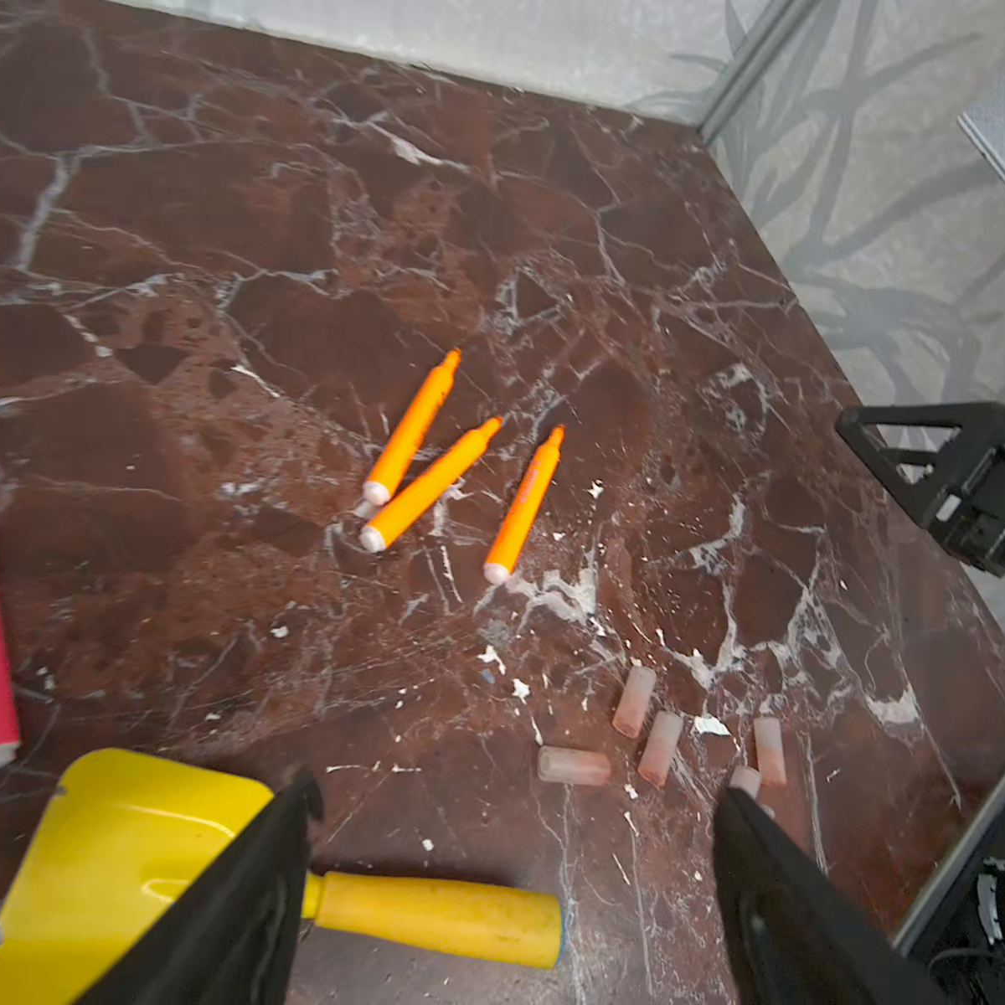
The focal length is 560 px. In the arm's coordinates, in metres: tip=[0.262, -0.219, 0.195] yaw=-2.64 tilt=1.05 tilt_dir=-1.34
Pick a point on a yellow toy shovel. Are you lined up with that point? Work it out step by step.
Yellow toy shovel: pixel (142, 818)
Spot straight below the gripper: (320, 840)
Gap right in the image ≈ -0.067 m
Gap up in the image ≈ 0.007 m
Image right, in the arm's axes = (cos(yaw), sin(yaw)) = (cos(-2.64), sin(-2.64)) = (-0.877, -0.481)
Image up, in the arm's axes = (-sin(yaw), cos(yaw)) = (0.481, -0.877)
Move = gap right × image right + gap up × image up = -0.067 × (-0.877, -0.481) + 0.007 × (0.481, -0.877) = (0.062, 0.026) m
New position = tip + move = (0.262, -0.219) + (0.062, 0.026) = (0.324, -0.193) m
Length of the move = √(0.062² + 0.026²) = 0.067 m
Lined up (within 0.02 m)? 0.067 ≥ 0.02, so no
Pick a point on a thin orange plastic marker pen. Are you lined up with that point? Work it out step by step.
Thin orange plastic marker pen: pixel (410, 430)
Spot straight below the gripper: (320, 840)
Gap right in the image ≈ 0.017 m
Gap up in the image ≈ 0.194 m
Image right, in the arm's axes = (cos(yaw), sin(yaw)) = (cos(-2.64), sin(-2.64)) = (-0.877, -0.481)
Image up, in the arm's axes = (-sin(yaw), cos(yaw)) = (0.481, -0.877)
Move = gap right × image right + gap up × image up = 0.017 × (-0.877, -0.481) + 0.194 × (0.481, -0.877) = (0.078, -0.178) m
New position = tip + move = (0.262, -0.219) + (0.078, -0.178) = (0.340, -0.397) m
Length of the move = √(0.078² + (-0.178)²) = 0.194 m
Lined up (within 0.02 m)? 0.194 ≥ 0.02, so no
